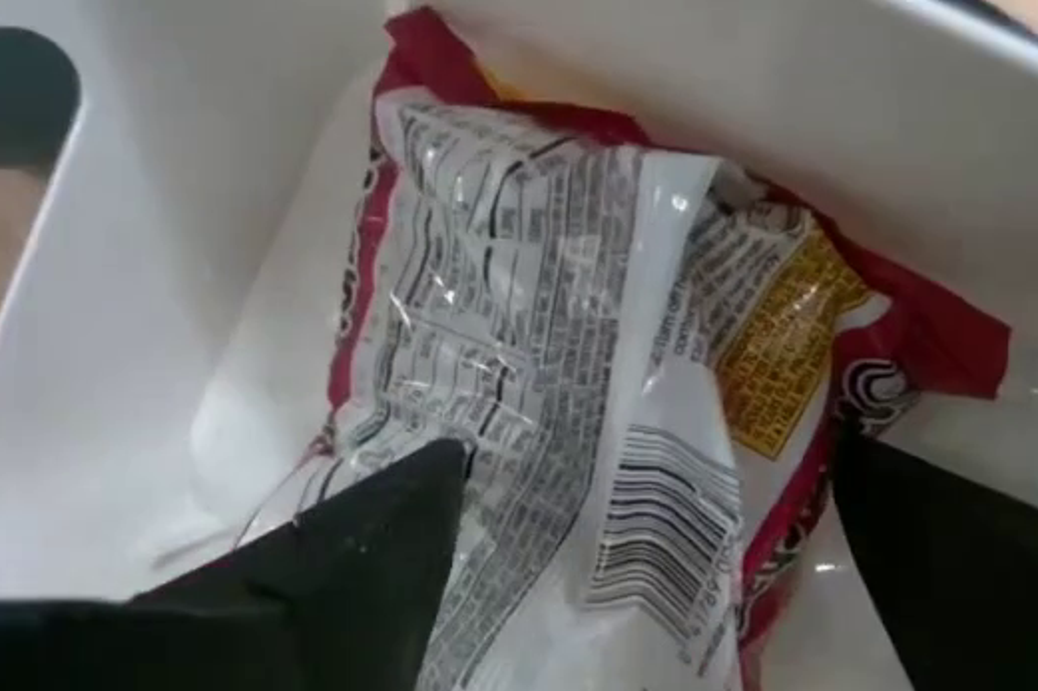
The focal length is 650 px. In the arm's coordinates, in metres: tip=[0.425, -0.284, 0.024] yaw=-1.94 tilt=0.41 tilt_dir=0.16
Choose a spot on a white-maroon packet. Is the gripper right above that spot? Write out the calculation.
White-maroon packet: at (580, 353)
Going straight down, the gripper lands at: (654, 463)
Gap right in the image: about -0.007 m
Gap up in the image: about 0.019 m
Image right, in the arm's axes = (cos(yaw), sin(yaw)) = (cos(-1.94), sin(-1.94)) = (-0.361, -0.933)
Image up, in the arm's axes = (-sin(yaw), cos(yaw)) = (0.933, -0.361)
Move = gap right * image right + gap up * image up = -0.007 * (-0.361, -0.933) + 0.019 * (0.933, -0.361) = (0.020, 0.000) m
New position = tip + move = (0.425, -0.284) + (0.020, 0.000) = (0.445, -0.284) m
Length of the move = sqrt(0.020^2 + 0.000^2) = 0.02000 m
Lined up (within 0.02 m)? 0.02000 >= 0.02, so no
